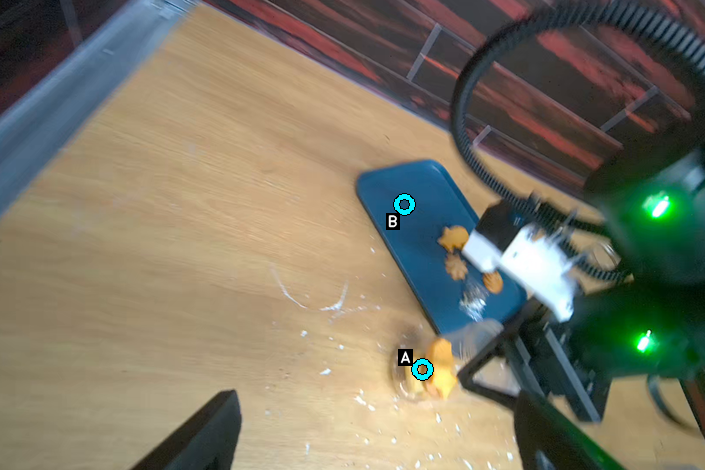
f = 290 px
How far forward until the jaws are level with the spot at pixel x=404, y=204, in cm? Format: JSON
{"estimate_cm": 40.4}

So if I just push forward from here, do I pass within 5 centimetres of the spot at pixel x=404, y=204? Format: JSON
{"estimate": false}

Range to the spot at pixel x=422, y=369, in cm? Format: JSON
{"estimate_cm": 31.3}

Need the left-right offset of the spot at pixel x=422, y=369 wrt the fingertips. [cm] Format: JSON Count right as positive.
{"right_cm": 5.5}

